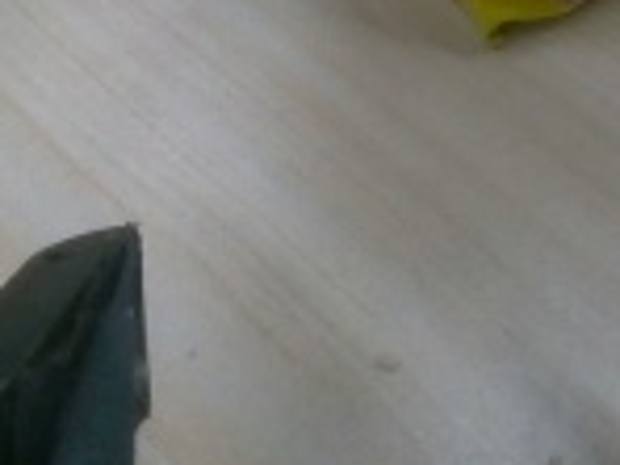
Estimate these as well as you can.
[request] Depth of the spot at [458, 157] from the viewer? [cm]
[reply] 14.5 centimeters.
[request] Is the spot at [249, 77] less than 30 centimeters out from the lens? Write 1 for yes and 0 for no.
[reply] 1
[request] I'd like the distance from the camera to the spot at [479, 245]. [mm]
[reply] 138 millimeters.
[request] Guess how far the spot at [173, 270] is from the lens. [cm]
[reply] 13.8 centimeters.
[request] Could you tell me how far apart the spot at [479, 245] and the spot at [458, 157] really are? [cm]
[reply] 1.6 centimeters.
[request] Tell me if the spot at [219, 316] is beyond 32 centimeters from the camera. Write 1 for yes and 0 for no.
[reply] 0
